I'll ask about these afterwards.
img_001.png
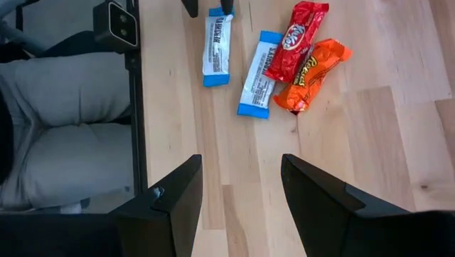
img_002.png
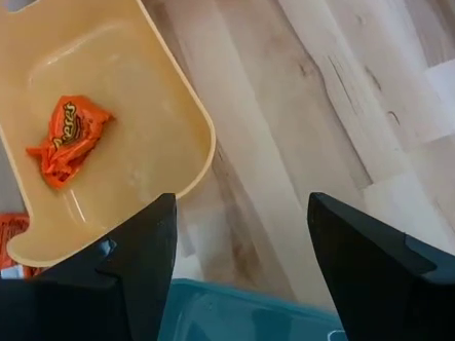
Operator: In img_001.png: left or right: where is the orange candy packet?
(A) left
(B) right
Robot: B
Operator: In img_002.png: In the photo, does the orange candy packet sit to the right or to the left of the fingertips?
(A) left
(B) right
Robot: A
